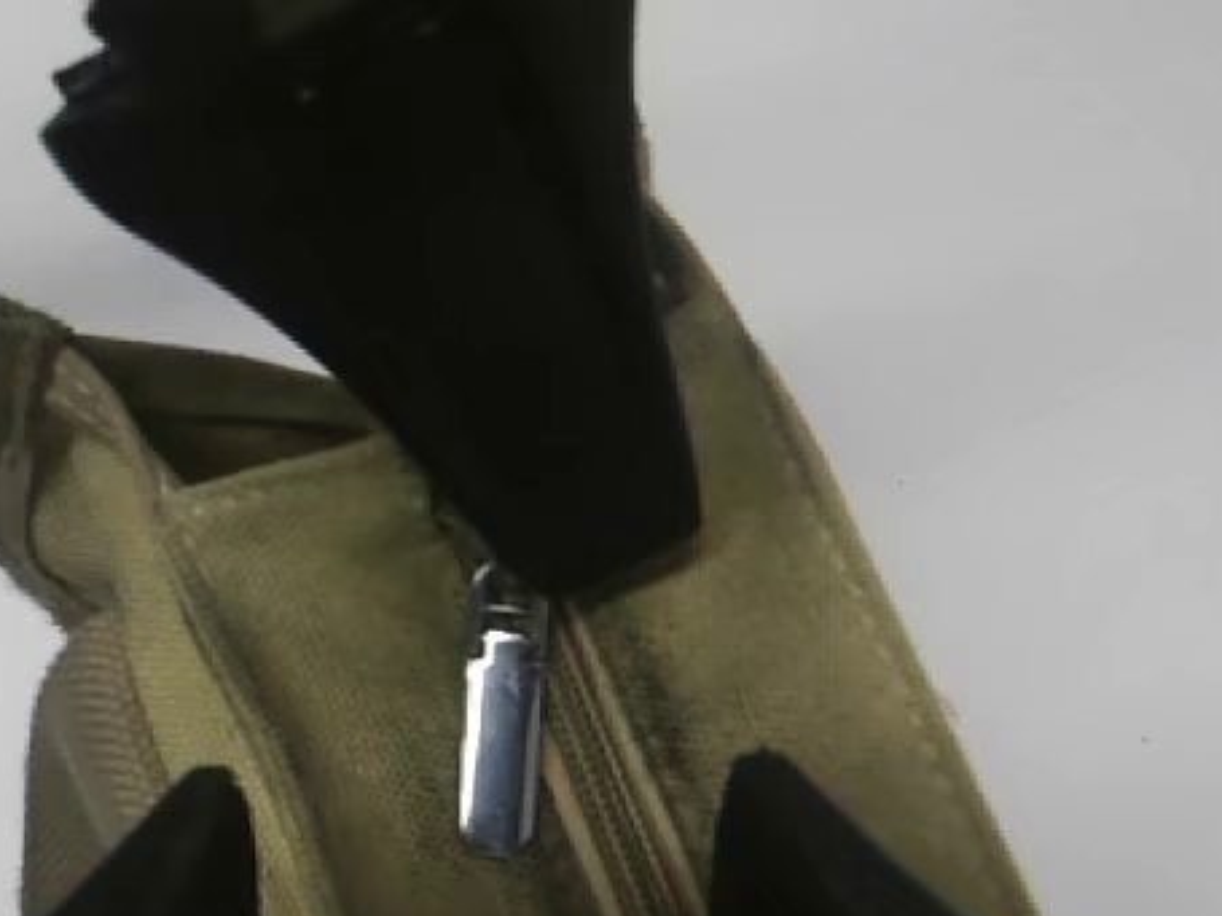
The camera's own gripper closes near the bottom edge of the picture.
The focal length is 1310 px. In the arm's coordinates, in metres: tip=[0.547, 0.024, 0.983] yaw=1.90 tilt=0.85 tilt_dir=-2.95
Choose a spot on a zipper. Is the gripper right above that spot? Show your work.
Zipper: at (619, 783)
Going straight down, the gripper lands at: (458, 911)
Offset right in the image ≈ 0.017 m
Offset up in the image ≈ 0.013 m
Image right, in the arm's axes = (cos(yaw), sin(yaw)) = (cos(1.90), sin(1.90)) = (-0.323, 0.946)
Image up, in the arm's axes = (-sin(yaw), cos(yaw)) = (-0.946, -0.323)
Move = offset right × image right + offset up × image up = 0.017 × (-0.323, 0.946) + 0.013 × (-0.946, -0.323) = (-0.018, 0.012) m
New position = tip + move = (0.547, 0.024) + (-0.018, 0.012) = (0.529, 0.036) m
Length of the move = √((-0.018)² + 0.012²) = 0.022 m
Lined up (within 0.02 m)? 0.022 ≥ 0.02, so no
